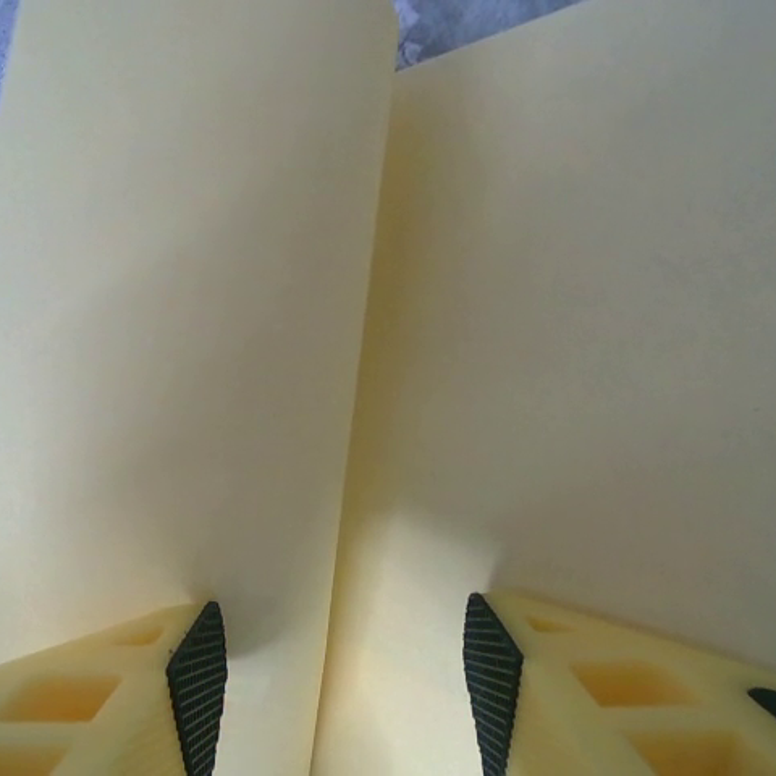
From the tips of the fingers, how far forward along the approach axis is the yellow paper near (138, 448)? Roughly is fine. Write numbers in words.
One centimetre
To get my fingers lined up with the yellow paper near (138, 448), which way and how far do I move sideways? Roughly is fine. Write numbers in words.
Left three centimetres
Teleop question: on the wrist feed, do I drive up or down to aim at the yellow paper near (138, 448)?
Up
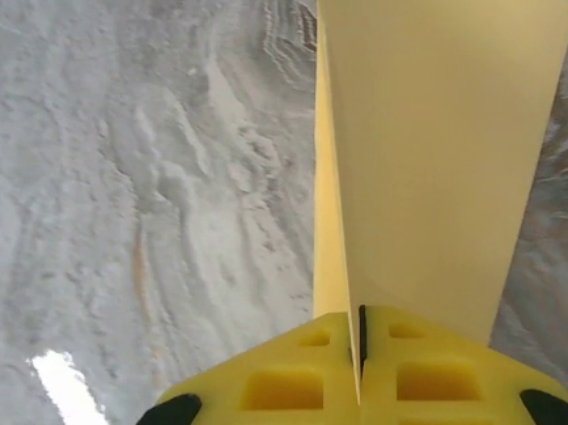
From the tips of the fingers, how far forward along the approach axis is the paper near (443, 45)? Roughly is fine. Write numbers in words.
Eight centimetres
Teleop question: on the wrist feed, do I drive up or down to aim at the paper near (443, 45)?
Up
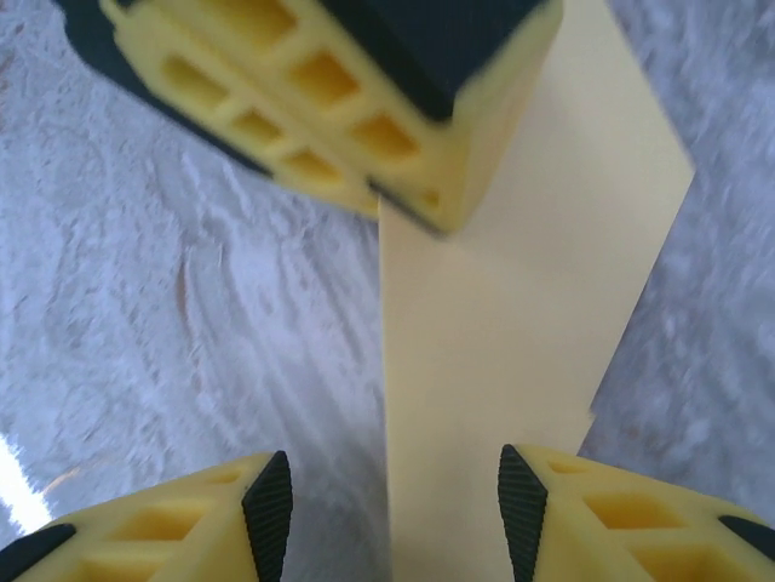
From the tips of the fingers, how far forward along the approach axis is the paper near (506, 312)? Roughly is fine. Write numbers in words.
Five centimetres
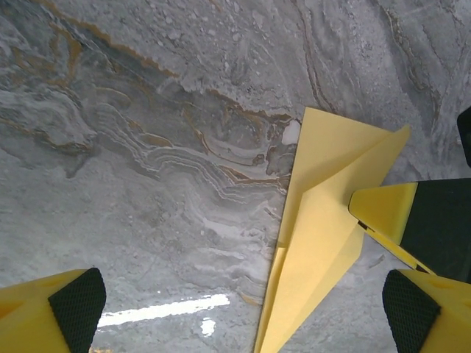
From the tips of the fingers, how far forward along the approach axis is the mustard-yellow paper plane? Roughly is fine. Write numbers in words.
Fourteen centimetres
